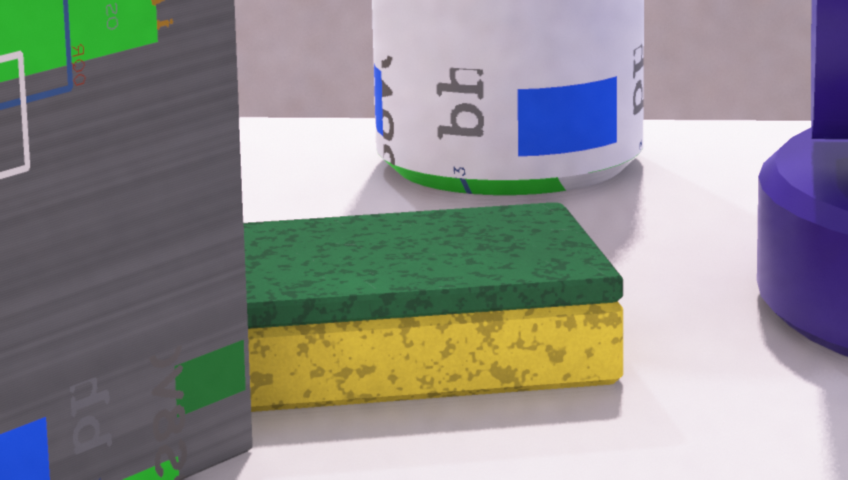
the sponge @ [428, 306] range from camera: 60.8 centimeters
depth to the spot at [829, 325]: 63.5 centimeters
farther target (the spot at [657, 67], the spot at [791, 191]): the spot at [657, 67]
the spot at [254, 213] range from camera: 76.5 centimeters
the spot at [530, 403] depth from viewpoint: 61.2 centimeters
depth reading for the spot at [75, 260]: 53.6 centimeters
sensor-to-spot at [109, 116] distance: 53.6 centimeters
